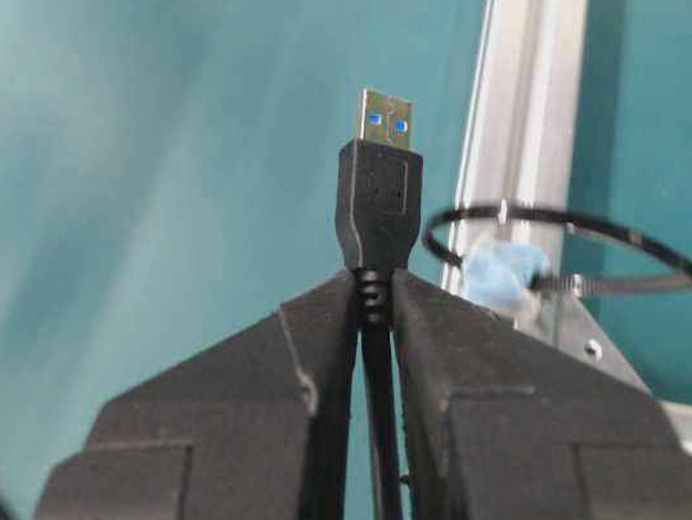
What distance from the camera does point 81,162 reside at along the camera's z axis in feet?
0.867

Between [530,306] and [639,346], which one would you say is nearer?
[530,306]

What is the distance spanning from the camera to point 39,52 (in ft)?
0.914

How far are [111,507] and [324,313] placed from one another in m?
0.059

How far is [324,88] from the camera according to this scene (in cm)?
27.9

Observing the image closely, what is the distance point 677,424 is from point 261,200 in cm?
13.6

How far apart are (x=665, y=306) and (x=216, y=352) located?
0.196m

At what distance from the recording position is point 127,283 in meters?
0.250

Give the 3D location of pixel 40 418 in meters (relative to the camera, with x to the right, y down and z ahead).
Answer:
(-0.085, 0.044, 0.233)

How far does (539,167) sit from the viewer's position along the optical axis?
0.789 ft

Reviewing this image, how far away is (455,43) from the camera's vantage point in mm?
288

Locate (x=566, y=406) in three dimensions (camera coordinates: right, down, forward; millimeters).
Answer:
(20, 13, 77)

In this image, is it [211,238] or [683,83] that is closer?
[211,238]

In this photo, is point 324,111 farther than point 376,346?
Yes

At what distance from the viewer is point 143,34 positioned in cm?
28.3

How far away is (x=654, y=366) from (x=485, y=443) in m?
0.194

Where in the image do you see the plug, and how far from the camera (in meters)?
(382, 188), 0.165 meters

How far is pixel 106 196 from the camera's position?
0.855ft
